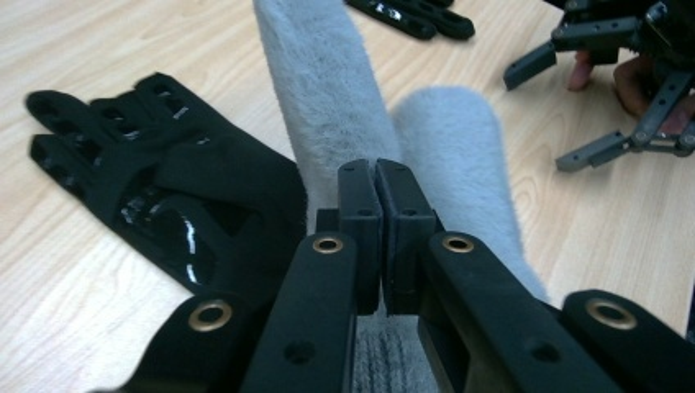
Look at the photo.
<question>Give me the range from the camera to pixel 166,140. In cm, please. Format: JSON</question>
<answer>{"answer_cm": 21.6}</answer>
<question>is pixel 149,277 closer than 30 centimetres to the camera
Format: JSON</question>
<answer>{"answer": true}</answer>
<question>Tell me the distance from the viewpoint to pixel 420,148. In cm, please. Format: JSON</question>
<answer>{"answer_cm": 20.7}</answer>
<question>what is distance of pixel 528,239 to the camera
In cm, please. Format: JSON</question>
<answer>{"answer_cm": 22.8}</answer>
